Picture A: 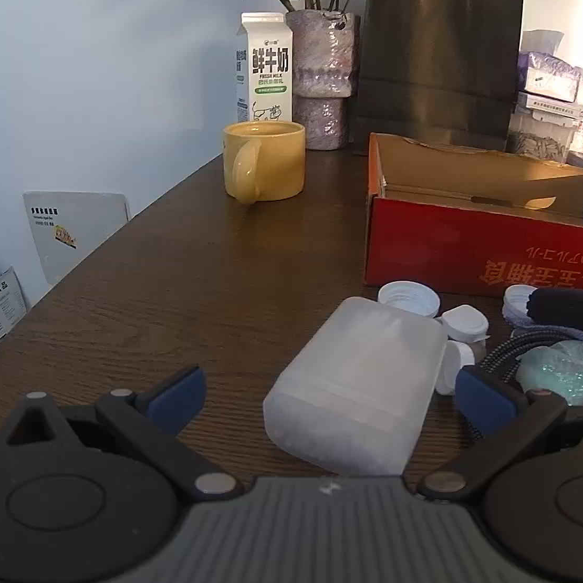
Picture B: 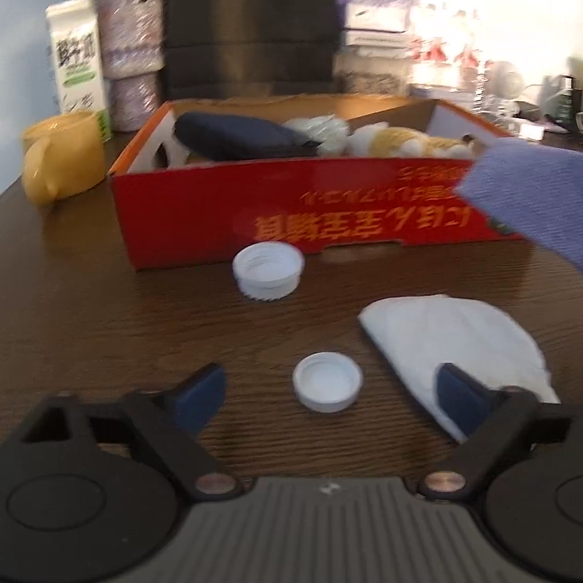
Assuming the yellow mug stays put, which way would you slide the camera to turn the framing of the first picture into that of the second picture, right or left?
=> right
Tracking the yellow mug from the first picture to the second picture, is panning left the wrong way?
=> no
